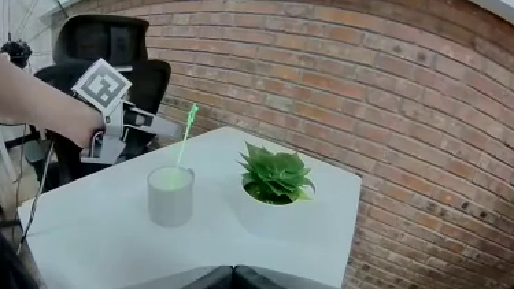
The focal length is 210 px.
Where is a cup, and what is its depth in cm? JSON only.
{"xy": [170, 196], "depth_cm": 35.2}
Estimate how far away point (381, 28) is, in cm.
51.4
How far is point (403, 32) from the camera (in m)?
0.48
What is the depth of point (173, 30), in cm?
90.5
